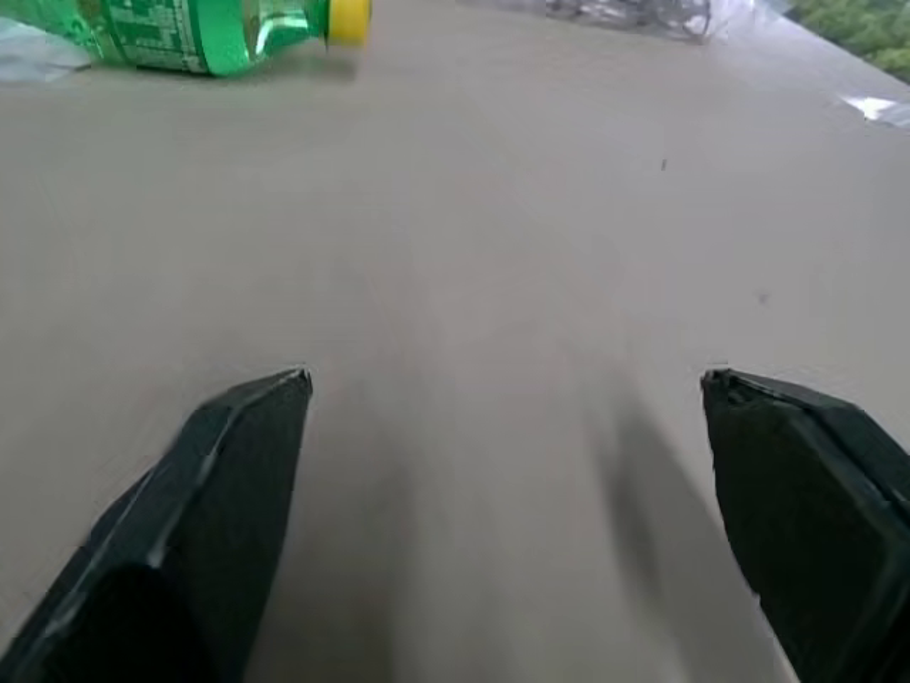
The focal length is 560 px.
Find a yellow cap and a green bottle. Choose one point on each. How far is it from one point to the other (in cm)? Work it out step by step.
Yellow cap: pixel (343, 32), depth ≈ 21.0 cm
Green bottle: pixel (201, 36), depth ≈ 19.2 cm
Offset in the image plane ≈ 4.7 cm
Depth offset = 21.0 − 19.2 = 1.8 cm
Total distance = √(offset in the image plane² + depth offset²) = √(4.7² + 1.8²) = 5.0 cm
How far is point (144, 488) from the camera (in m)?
0.062
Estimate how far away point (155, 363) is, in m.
0.111
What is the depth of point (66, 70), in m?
0.197
